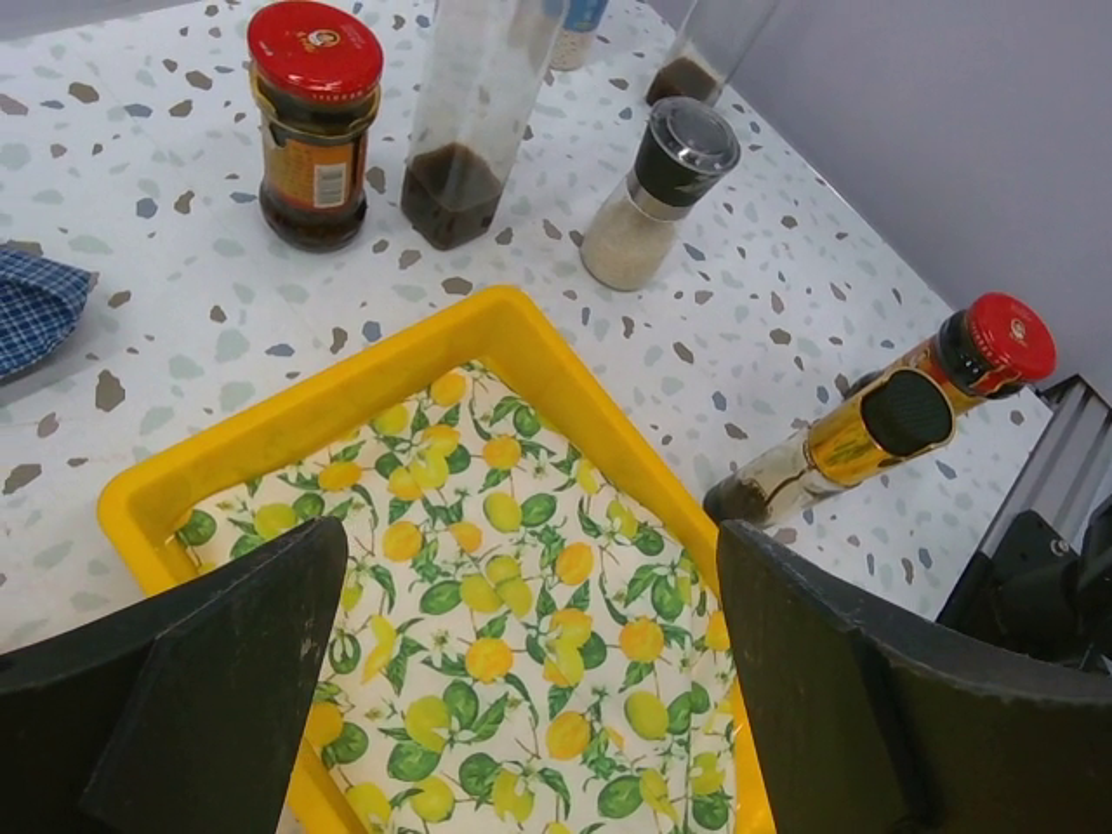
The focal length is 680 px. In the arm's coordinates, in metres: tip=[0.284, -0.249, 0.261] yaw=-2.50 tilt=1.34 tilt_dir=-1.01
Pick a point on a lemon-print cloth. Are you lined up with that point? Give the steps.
Lemon-print cloth: pixel (527, 676)
Where the gripper would land if lowered vertically: (412, 669)
Offset right in the picture ≈ 0.055 m
Offset up in the picture ≈ -0.003 m
Picture right, in the arm's axes = (cos(yaw), sin(yaw)) = (cos(-2.50), sin(-2.50)) = (-0.801, -0.598)
Picture up, in the arm's axes = (-sin(yaw), cos(yaw)) = (0.598, -0.801)
Move = offset right × picture right + offset up × picture up = 0.055 × (-0.801, -0.598) + (-0.003) × (0.598, -0.801) = (-0.046, -0.030) m
Goal = tip + move = (0.284, -0.249) + (-0.046, -0.030) = (0.238, -0.279) m
Length of the move = √((-0.046)² + (-0.030)²) = 0.055 m
Lined up (within 0.02 m)? 0.055 ≥ 0.02, so no
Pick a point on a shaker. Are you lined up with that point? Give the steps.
Shaker: pixel (688, 146)
Where the gripper would land if lowered vertically: (412, 669)
Offset right in the picture ≈ 0.124 m
Offset up in the picture ≈ 0.290 m
Picture right, in the arm's axes = (cos(yaw), sin(yaw)) = (cos(-2.50), sin(-2.50)) = (-0.801, -0.598)
Picture up, in the arm's axes = (-sin(yaw), cos(yaw)) = (0.598, -0.801)
Move = offset right × picture right + offset up × picture up = 0.124 × (-0.801, -0.598) + 0.290 × (0.598, -0.801) = (0.074, -0.306) m
Goal = tip + move = (0.284, -0.249) + (0.074, -0.306) = (0.358, -0.555) m
Length of the move = √(0.074² + (-0.306)²) = 0.315 m
Lined up (within 0.02 m)? 0.315 ≥ 0.02, so no
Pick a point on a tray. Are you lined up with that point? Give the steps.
Tray: pixel (496, 329)
Where the gripper would land if lowered vertically: (412, 669)
Offset right in the picture ≈ 0.030 m
Offset up in the picture ≈ 0.197 m
Picture right, in the arm's axes = (cos(yaw), sin(yaw)) = (cos(-2.50), sin(-2.50)) = (-0.801, -0.598)
Picture up, in the arm's axes = (-sin(yaw), cos(yaw)) = (0.598, -0.801)
Move = offset right × picture right + offset up × picture up = 0.030 × (-0.801, -0.598) + 0.197 × (0.598, -0.801) = (0.094, -0.176) m
Goal = tip + move = (0.284, -0.249) + (0.094, -0.176) = (0.378, -0.425) m
Length of the move = √(0.094² + (-0.176)²) = 0.200 m
Lined up (within 0.02 m)? 0.200 ≥ 0.02, so no
